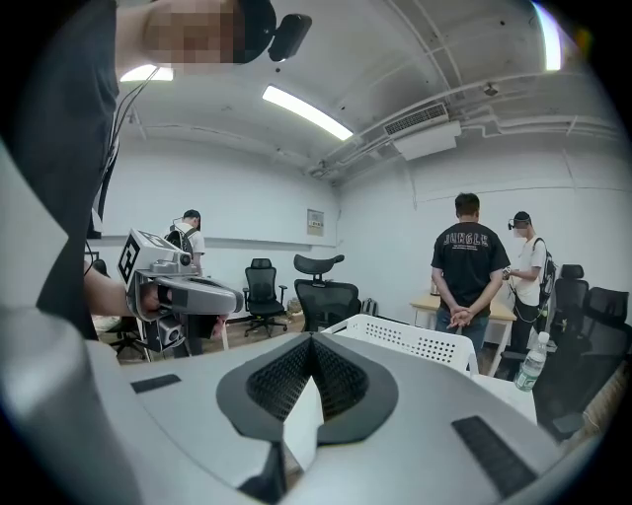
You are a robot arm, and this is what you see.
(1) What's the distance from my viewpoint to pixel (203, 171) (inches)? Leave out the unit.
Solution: 75.0
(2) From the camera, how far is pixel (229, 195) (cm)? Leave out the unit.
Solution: 219.6
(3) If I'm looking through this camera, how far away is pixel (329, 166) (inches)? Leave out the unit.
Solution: 108.5
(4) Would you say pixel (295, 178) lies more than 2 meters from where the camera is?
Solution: yes
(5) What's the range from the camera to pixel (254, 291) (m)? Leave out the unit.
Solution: 2.317
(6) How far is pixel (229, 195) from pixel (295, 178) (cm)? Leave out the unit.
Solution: 140.2
